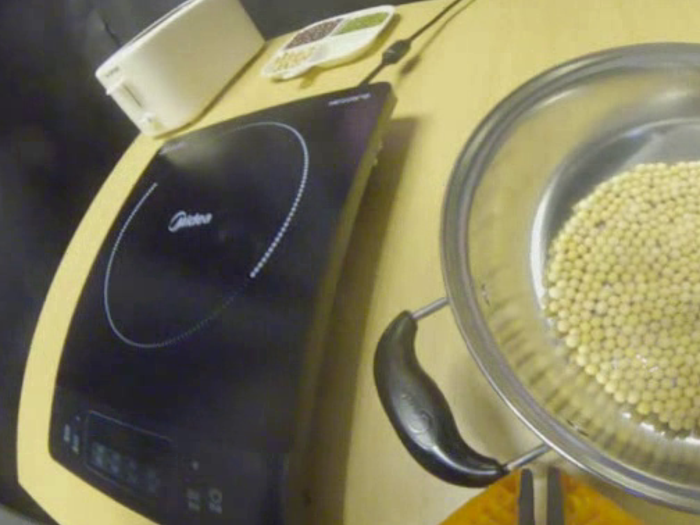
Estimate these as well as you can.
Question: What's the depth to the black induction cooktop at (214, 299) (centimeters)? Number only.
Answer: 25.9

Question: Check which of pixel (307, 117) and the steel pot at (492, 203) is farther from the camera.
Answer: pixel (307, 117)

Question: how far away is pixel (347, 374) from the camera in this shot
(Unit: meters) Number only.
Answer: 0.254

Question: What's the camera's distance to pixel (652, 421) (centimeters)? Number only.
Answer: 15.3

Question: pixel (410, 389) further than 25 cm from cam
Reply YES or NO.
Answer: NO.

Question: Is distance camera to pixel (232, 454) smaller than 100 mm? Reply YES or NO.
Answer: NO.

